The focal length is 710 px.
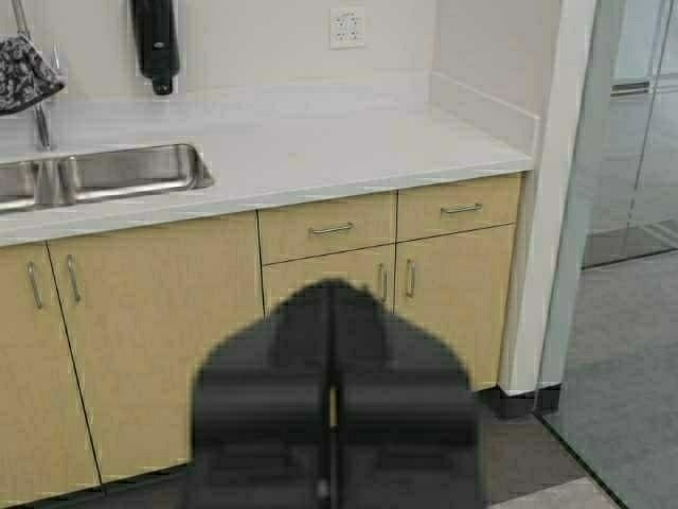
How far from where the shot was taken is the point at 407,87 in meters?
2.029

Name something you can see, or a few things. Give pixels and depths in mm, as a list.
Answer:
- cloth [23, 72]: 1611 mm

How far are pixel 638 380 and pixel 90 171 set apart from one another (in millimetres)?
1675

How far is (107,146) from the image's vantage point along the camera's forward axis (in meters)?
1.773

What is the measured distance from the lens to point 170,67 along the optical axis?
5.651 ft

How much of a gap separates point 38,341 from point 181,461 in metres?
0.467

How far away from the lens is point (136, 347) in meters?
1.553

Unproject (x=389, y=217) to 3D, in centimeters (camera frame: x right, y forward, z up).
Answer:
(11.1, 160.0, 13.2)

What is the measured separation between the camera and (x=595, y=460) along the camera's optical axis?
6.007 ft

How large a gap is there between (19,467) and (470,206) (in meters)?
1.198

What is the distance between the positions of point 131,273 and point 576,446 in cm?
123.3

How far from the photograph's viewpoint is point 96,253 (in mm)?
1421

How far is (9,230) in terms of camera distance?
1.317 m

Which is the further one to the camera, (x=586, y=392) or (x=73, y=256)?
(x=586, y=392)

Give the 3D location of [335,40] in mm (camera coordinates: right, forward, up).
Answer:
(-15, 1907, 639)

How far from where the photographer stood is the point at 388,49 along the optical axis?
196.4cm

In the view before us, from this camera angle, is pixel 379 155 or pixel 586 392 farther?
pixel 586 392
